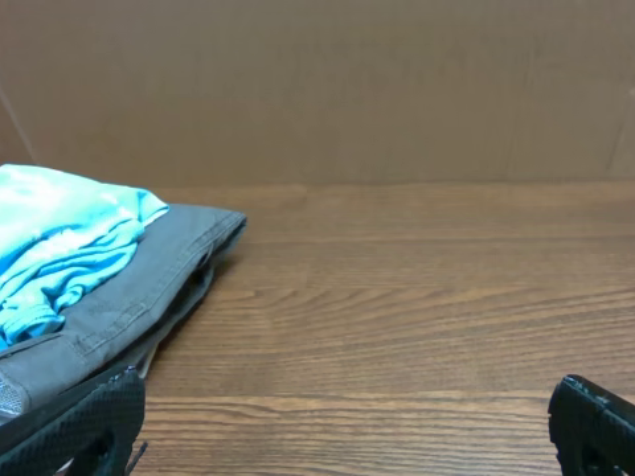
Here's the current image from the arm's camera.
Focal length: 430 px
Prompt: Give the depth of the light blue garment located at (33,232) relative to the camera. Use cm.
Response: 30.9

Prompt: How far must the fingertips go to be at the grey garment located at (144,299) in cm?
Response: 25.2

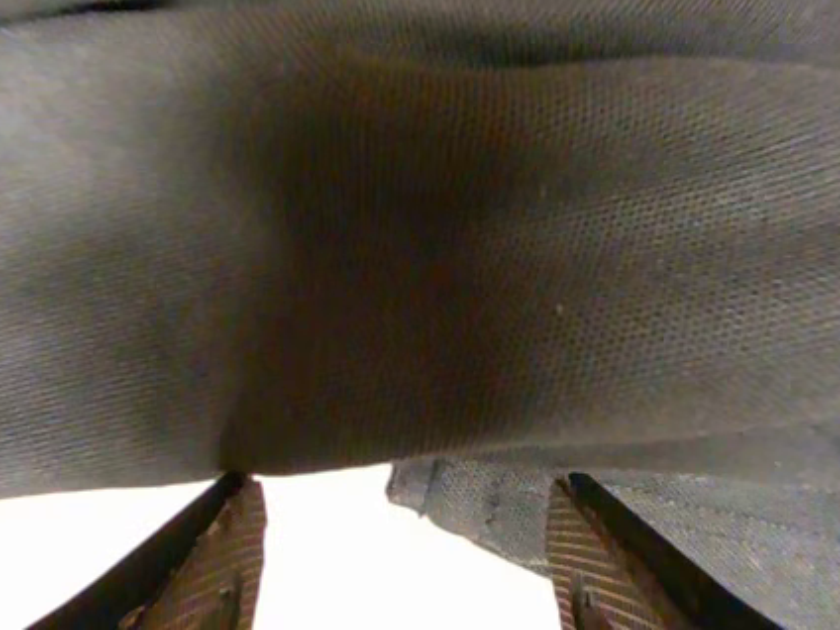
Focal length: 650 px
Prompt: Give the depth of the grey garment located at (294,195) relative to the camera. Use cm.
Response: 8.9

